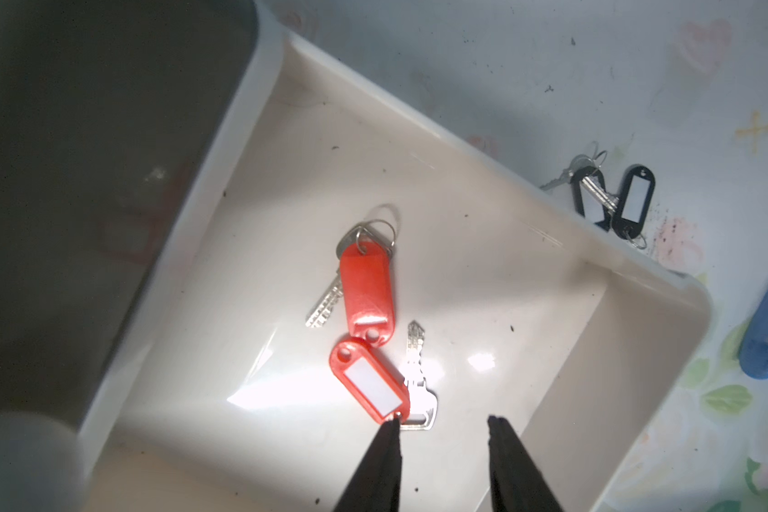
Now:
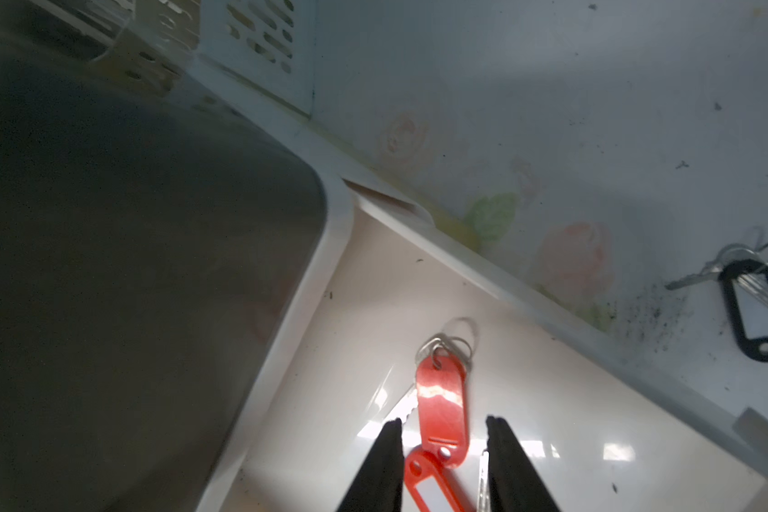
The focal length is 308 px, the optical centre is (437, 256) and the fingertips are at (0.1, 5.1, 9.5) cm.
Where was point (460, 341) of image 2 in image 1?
[384, 224]
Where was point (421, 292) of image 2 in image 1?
[339, 180]
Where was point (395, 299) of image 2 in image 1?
[310, 190]
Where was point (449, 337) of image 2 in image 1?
[372, 223]
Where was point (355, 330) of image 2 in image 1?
[260, 232]
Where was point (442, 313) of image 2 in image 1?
[363, 202]
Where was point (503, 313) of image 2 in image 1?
[427, 194]
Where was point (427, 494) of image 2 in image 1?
[356, 375]
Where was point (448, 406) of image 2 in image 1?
[374, 289]
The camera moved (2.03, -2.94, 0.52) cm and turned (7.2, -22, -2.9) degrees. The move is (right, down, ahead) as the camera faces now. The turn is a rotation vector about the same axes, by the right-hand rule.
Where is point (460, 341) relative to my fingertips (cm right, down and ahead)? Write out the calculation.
In image 1: (384, 224)
Lens distortion: small, but non-square pixels can throw off triangulation
Depth by eye ~ 13.9 cm
Right of the camera ~ 1.1 cm
Down from the camera ~ 3.5 cm
Offset = (right, down, depth) - fingertips = (1.1, 3.5, 13.9) - (0.1, 5.1, 9.5) = (1.0, -1.6, 4.4) cm
Between the fingers? no
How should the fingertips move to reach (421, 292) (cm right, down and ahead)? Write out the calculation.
In image 1: (339, 180)
Lens distortion: small, but non-square pixels can throw off triangulation
Depth by eye ~ 14.4 cm
Right of the camera ~ -0.7 cm
Down from the camera ~ 1.5 cm
Offset = (right, down, depth) - fingertips = (-0.7, 1.5, 14.4) - (0.1, 5.1, 9.5) = (-0.8, -3.6, 4.9) cm
Between the fingers? no
